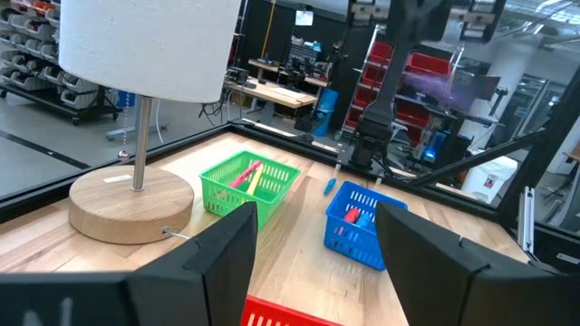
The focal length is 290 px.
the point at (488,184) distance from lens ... 3443mm.
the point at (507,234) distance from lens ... 663mm.
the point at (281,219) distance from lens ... 465mm.
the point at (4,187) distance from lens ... 1730mm.
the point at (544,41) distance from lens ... 3697mm.
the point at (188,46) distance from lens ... 273mm.
